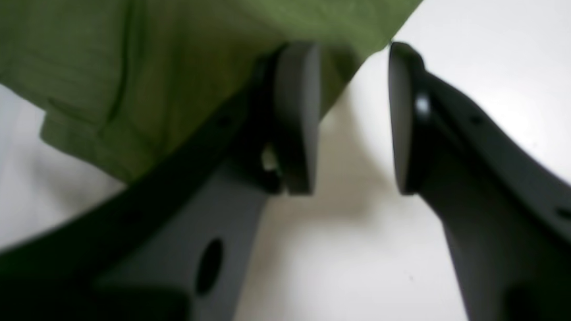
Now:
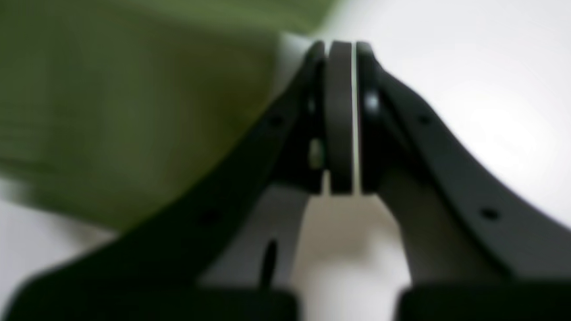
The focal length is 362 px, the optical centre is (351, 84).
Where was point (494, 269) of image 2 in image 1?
on the gripper
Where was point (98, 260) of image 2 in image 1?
on the gripper
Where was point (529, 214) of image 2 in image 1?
on the gripper
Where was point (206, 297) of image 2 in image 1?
on the gripper
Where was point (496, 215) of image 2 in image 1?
on the gripper
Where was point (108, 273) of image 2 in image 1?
on the gripper
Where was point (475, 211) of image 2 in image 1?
on the gripper
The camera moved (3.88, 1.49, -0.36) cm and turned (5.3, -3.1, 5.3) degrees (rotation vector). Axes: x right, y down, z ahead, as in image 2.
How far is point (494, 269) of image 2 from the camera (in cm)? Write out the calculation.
Same point in image 1: it moves with the camera, so can't triangulate
Depth by eye ≈ 5.0 cm
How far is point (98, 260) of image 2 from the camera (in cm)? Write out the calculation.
Same point in image 1: it moves with the camera, so can't triangulate
Depth by eye ≈ 5.0 cm
